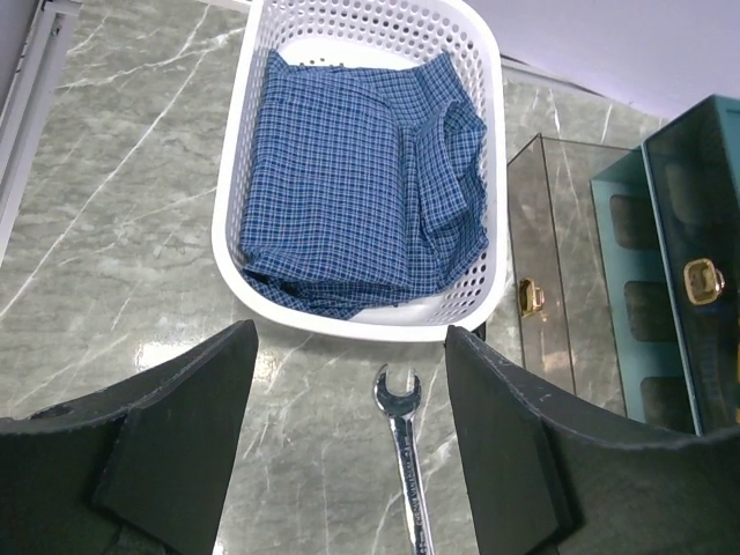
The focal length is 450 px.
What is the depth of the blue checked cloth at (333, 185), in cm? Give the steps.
Actual span ≈ 21.5 cm
Edges: (249, 184), (483, 187)
Span in the image = √((483 - 249)² + (187 - 184)²) = 234 px
Depth = focal length · actual span / span in the image = 450 · 21.5 / 234 = 41.3 cm
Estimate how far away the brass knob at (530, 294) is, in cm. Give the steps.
Actual span ≈ 3.4 cm
Edges: (529, 278), (533, 313)
Span in the image = √((533 - 529)² + (313 - 278)²) = 35 px
Depth = focal length · actual span / span in the image = 450 · 3.4 / 35 = 43.7 cm
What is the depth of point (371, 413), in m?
0.411
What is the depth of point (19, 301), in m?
0.364
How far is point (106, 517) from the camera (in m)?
0.068
